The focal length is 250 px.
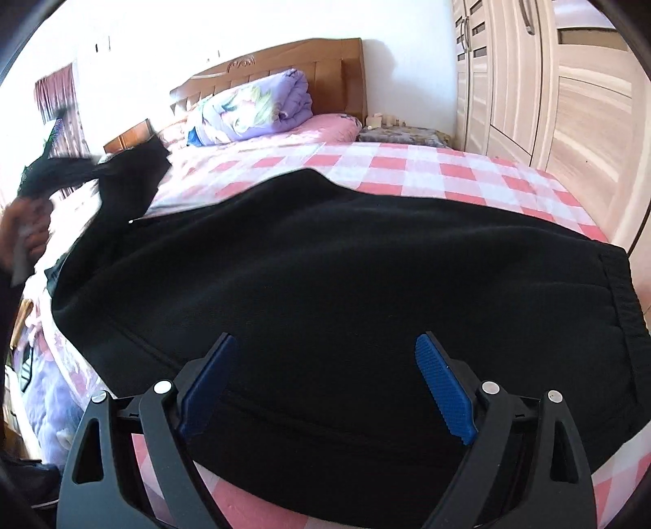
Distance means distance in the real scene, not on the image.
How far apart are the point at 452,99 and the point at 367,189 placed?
1.587m

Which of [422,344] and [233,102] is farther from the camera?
[233,102]

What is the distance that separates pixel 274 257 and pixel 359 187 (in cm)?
16.8

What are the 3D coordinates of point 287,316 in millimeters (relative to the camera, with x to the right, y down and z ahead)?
(-27, 31, 169)

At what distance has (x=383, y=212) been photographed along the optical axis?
0.708ft

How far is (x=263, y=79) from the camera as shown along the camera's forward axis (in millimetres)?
1076

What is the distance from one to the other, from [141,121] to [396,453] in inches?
138.65

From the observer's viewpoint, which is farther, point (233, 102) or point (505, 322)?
point (233, 102)

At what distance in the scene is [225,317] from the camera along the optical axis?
17.4 cm

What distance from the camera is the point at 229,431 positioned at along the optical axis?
113 mm

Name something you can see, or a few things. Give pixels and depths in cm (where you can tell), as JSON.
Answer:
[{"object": "wooden headboard", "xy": [326, 61], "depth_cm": 121.0}, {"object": "folded purple quilt", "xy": [252, 106], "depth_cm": 103.4}, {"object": "light wooden wardrobe", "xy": [549, 81]}, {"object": "pink checked bed", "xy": [407, 171], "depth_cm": 34.7}, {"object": "small bedside table", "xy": [403, 134], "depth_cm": 128.9}, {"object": "raised leg", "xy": [130, 179]}]

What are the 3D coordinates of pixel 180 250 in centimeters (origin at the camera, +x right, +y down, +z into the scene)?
(-14.9, -2.1, 22.6)

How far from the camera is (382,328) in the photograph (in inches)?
6.01

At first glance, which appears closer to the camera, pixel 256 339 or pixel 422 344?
pixel 422 344

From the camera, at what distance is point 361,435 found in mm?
108

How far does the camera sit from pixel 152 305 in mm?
190

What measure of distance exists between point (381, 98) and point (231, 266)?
172.8 centimetres

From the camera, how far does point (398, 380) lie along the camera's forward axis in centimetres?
12.7
